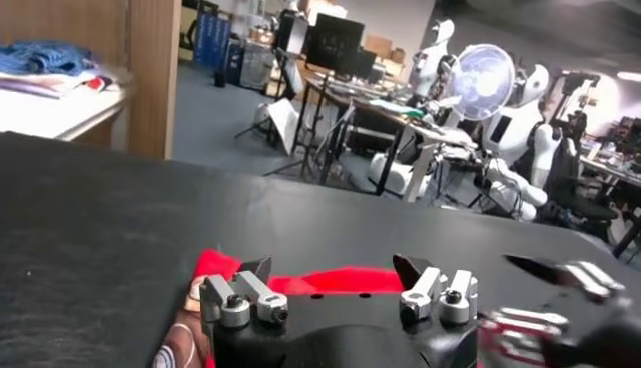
<question>Farther one, the point at [595, 297] or the point at [542, 198]?</question>
<answer>the point at [542, 198]</answer>
<question>distance the point at [255, 97] and the point at [595, 297]
In m, please.</question>
<answer>5.50 m</answer>
<question>What depth does the camera see the point at [255, 97] at? In m, please.</question>
<answer>5.39 m</answer>
<question>How far is the point at [553, 214] from me, looking through this camera? In m, please.</question>
<answer>2.58 m</answer>
<question>Check: the point at [178, 227] nearer than 0.6 m to camera? (Y/N)</question>
<answer>Y</answer>
<question>Could you figure out which of the point at [453, 131] and the point at [447, 201] is farther away?</question>
<answer>the point at [447, 201]</answer>
<question>Not the pixel distance, the real one: how far is the point at [553, 214] from the point at [447, 201]? In m, please.</question>
<answer>0.85 m</answer>
